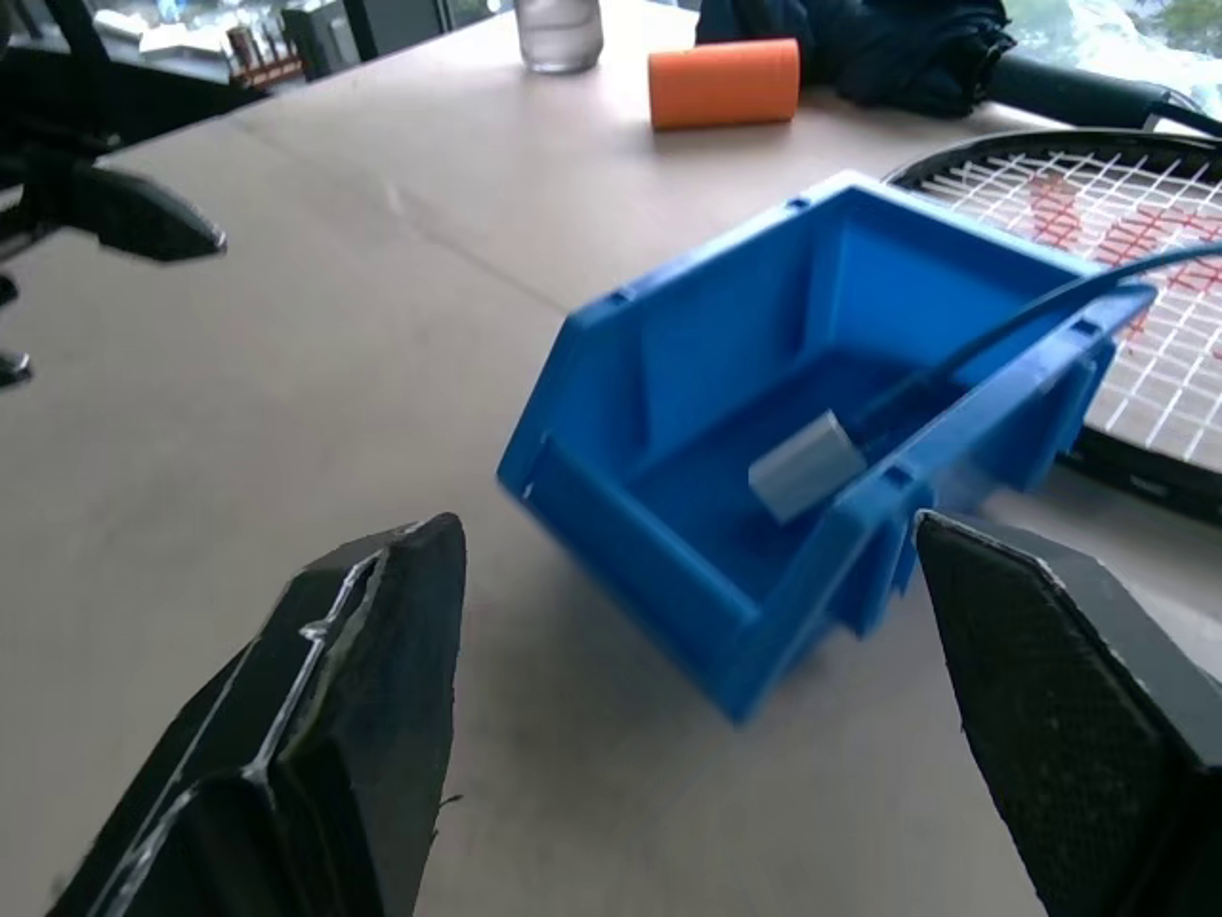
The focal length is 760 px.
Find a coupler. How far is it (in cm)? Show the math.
Position in the image: (814, 467)
Opposite edges: (760, 500), (848, 439)
Apparent size = √((848 − 760)² + (500 − 439)²) = 107 px
True size ≈ 3.5 cm
Depth = focal length × true size ÷ apparent size = 760 × 3.5 ÷ 107 = 24.9 cm
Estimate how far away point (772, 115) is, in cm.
51.1
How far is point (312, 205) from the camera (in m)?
0.505
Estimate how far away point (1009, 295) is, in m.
0.253
